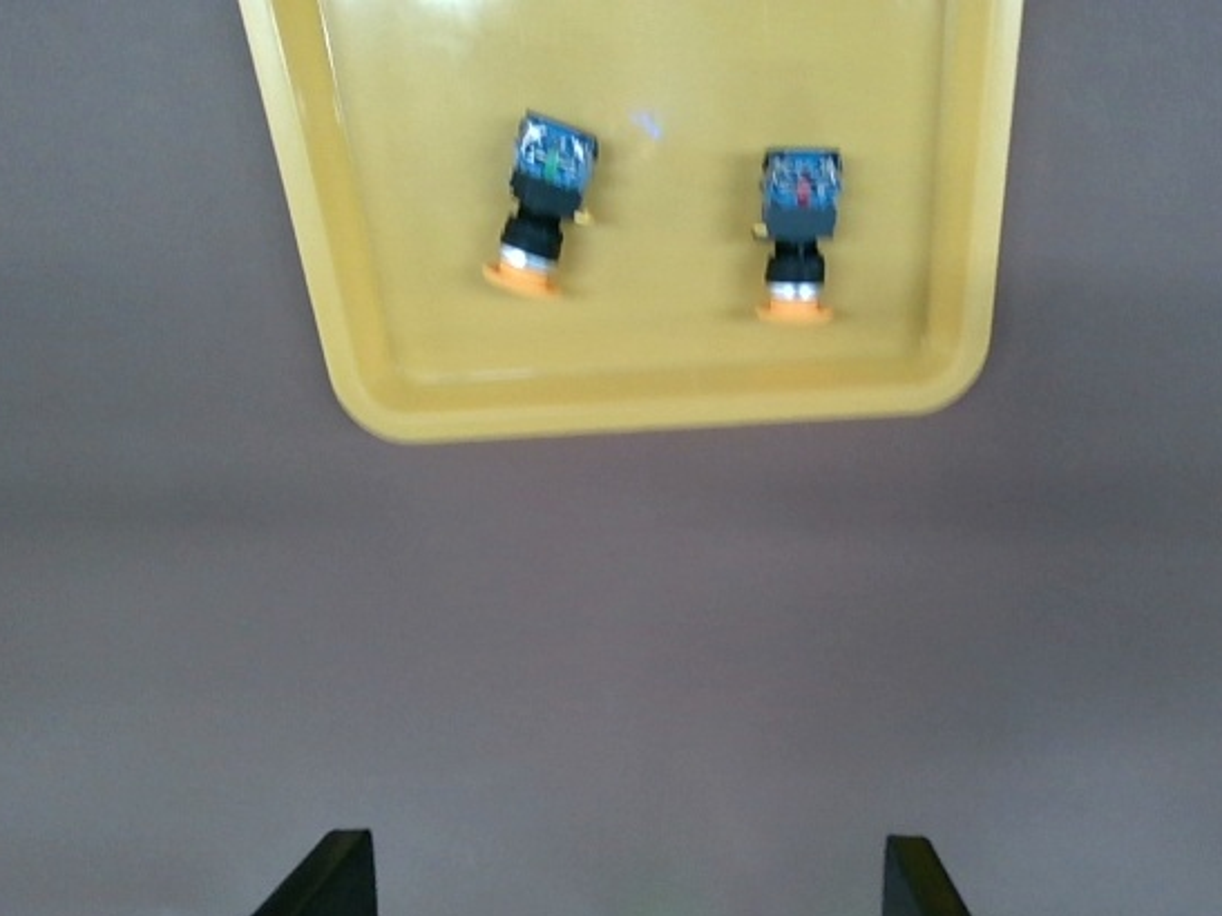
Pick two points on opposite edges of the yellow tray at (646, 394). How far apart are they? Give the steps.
Real size: about 33.6 cm
Edges: (293, 222), (1001, 222)
Size in the image = 1001 - 293 = 708 px
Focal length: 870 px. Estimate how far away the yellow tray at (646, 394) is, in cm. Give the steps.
Distance from the camera = focal length * real size / size in the image = 870 * 33.6 / 708 = 41.3 cm
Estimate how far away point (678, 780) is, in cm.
58.9
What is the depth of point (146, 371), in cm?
45.6
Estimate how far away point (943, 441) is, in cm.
48.6
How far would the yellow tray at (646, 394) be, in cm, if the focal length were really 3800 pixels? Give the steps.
Distance from the camera = focal length * real size / size in the image = 3800 * 33.6 / 708 = 180.3 cm
